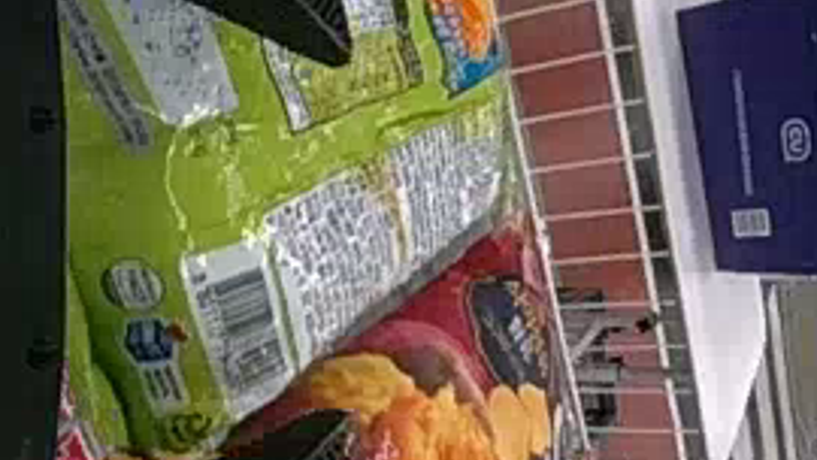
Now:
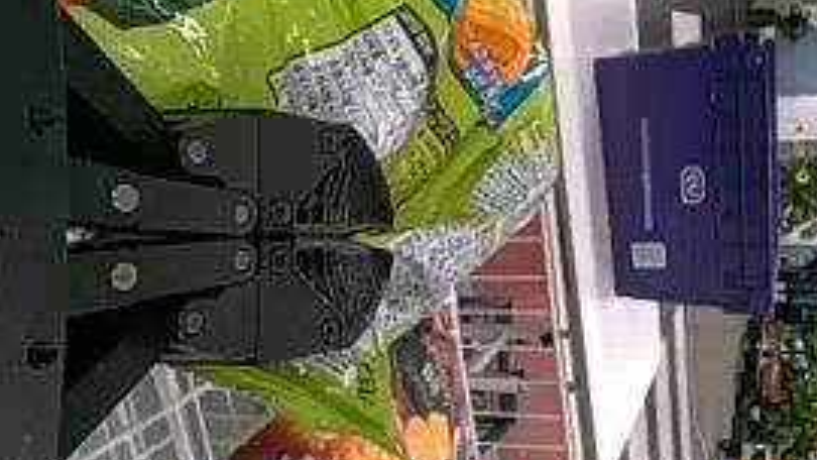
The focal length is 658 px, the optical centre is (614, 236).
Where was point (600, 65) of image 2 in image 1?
[684, 17]
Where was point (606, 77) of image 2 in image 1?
[692, 28]
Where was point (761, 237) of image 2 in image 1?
out of view
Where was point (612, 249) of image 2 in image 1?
[710, 221]
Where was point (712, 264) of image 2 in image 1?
out of view
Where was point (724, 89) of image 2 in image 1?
out of view
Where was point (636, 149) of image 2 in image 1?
[730, 106]
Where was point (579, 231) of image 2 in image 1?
[673, 198]
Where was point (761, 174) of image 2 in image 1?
out of view
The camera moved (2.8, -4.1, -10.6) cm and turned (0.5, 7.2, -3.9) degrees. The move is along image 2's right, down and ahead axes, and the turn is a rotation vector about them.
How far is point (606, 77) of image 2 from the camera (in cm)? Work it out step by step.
In image 1: (692, 28)
Lens distortion: small
Without the rotation = (692, 28) rotated by (-0.5, -7.2, 3.9) degrees = (623, 39)
Disparity in y = 39 - 77 = -38 px
Pixels from centre = 39 - 236 = -197 px
Depth = (focal length × move down - pixels from centre × move ahead) / disparity = (658 × (-4.1) - (-197) × (-10.6)) / (-38) = (-2697.8 - 2088.2) / (-38) = -4786 / (-38) = 125.9 cm
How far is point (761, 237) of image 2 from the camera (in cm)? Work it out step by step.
In image 1: out of view, so can't triangulate
Depth by eye ≈ 125.2 cm
